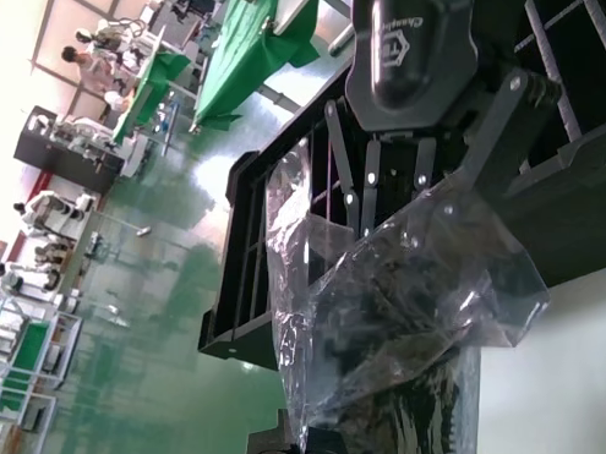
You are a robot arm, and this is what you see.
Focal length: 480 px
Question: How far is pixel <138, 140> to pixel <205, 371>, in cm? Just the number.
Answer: 453.1

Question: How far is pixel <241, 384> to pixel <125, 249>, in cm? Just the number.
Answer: 406.5

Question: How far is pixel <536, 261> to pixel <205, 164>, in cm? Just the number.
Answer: 432.5

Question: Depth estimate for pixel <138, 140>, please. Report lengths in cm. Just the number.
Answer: 649.2

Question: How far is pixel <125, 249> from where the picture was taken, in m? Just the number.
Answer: 5.938

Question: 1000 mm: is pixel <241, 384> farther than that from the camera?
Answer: yes

